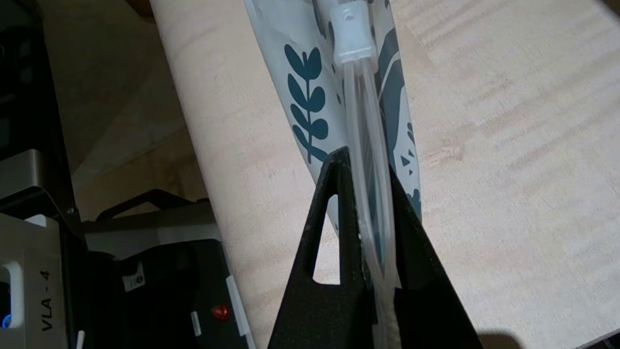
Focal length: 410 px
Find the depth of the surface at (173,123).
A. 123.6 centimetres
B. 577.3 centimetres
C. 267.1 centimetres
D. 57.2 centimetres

A

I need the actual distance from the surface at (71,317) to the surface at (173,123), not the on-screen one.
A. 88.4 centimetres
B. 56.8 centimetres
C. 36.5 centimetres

A

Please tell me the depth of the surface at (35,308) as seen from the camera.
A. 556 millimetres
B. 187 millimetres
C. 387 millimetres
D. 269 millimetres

C

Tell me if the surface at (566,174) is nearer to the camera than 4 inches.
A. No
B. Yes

A

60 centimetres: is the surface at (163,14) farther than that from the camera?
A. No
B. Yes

A

